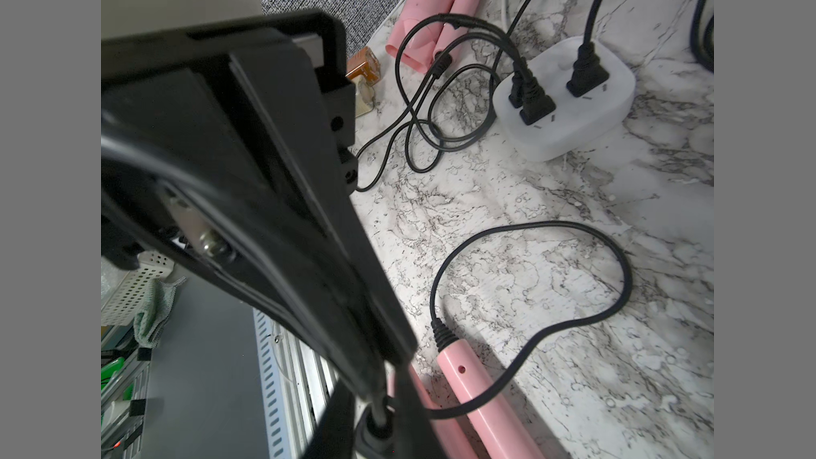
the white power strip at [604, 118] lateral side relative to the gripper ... right
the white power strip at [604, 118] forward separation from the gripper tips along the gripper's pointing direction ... 19.0 centimeters
